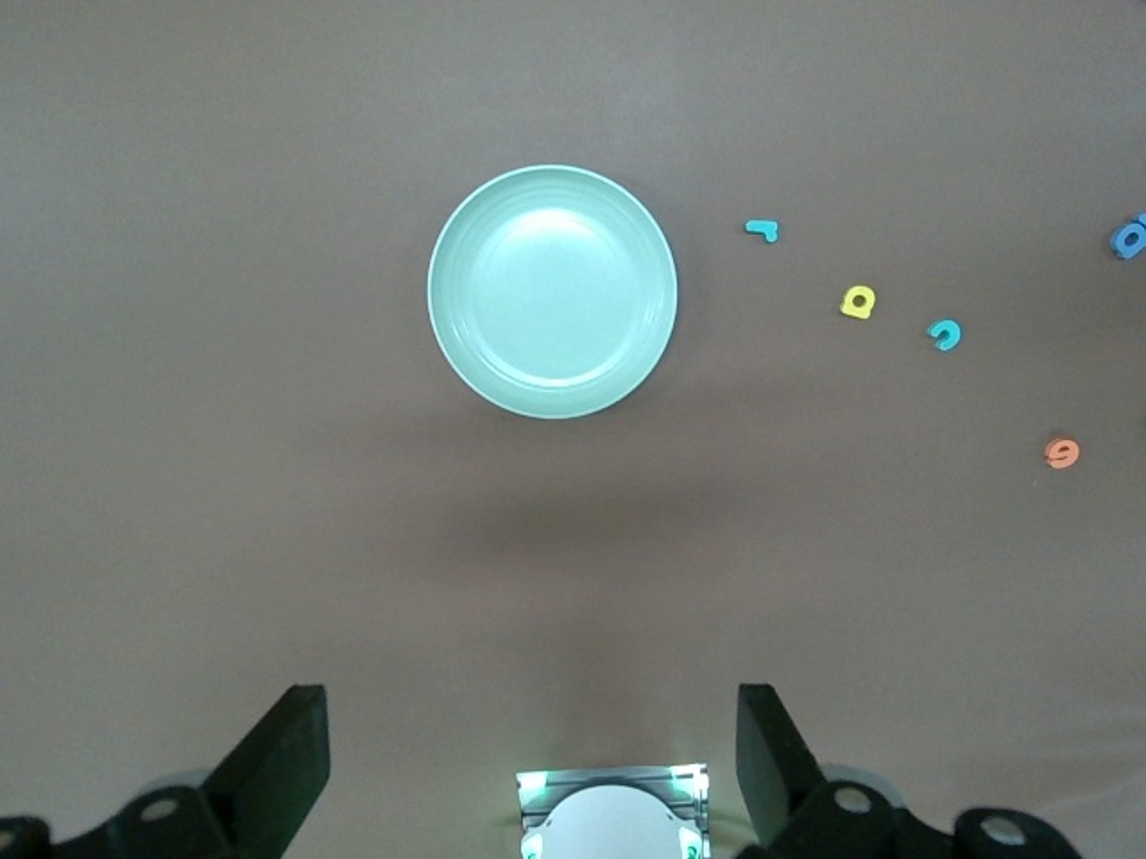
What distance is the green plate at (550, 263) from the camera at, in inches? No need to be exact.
I'd estimate 22 inches.
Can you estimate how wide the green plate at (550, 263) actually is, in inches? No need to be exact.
The green plate at (550, 263): about 8 inches.
